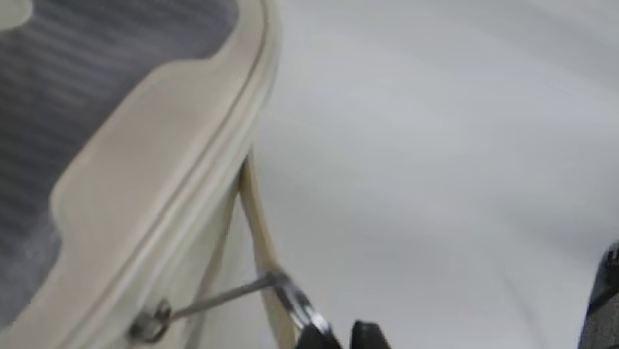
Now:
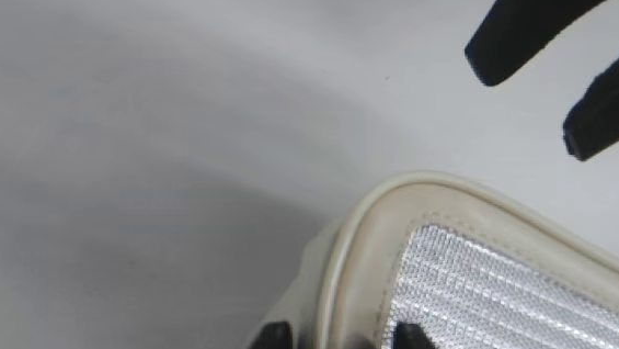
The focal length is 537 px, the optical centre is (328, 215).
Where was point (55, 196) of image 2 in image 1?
out of view
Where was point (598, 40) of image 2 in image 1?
[455, 1]
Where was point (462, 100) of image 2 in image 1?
[304, 18]
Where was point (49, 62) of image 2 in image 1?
out of view
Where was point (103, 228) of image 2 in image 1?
out of view
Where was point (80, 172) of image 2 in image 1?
out of view
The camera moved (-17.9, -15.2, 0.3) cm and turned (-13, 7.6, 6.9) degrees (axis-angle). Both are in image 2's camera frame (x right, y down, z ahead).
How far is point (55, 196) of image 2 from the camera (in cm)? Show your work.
Same point in image 1: out of view, so can't triangulate
Estimated depth ≈ 27.2 cm
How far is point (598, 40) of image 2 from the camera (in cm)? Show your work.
Same point in image 1: (455, 1)
Lens distortion: small
With the camera's turn undone = (455, 1) rotated by (13, -7.6, -6.9) degrees = (356, -162)
Parallax in x = 356 − 598 = -242 px
Pixels from centre = 356 − 328 = 28 px
Depth = (focal length × move right − pixels from centre × move ahead) ÷ parallax = (537 × (-17.9) − 28 × 0.3) ÷ (-242) = (-9612.3 − 8.4) ÷ (-242) = -9620.7 ÷ (-242) = 39.8 cm
